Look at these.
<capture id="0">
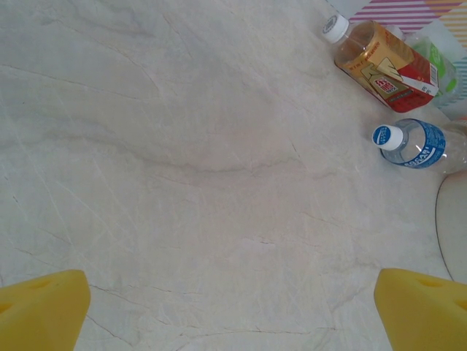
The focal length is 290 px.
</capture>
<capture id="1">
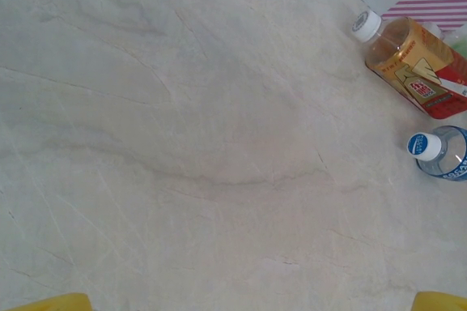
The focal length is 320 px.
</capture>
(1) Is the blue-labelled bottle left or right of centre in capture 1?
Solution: Right
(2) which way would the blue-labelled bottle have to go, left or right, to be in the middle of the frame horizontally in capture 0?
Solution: Left
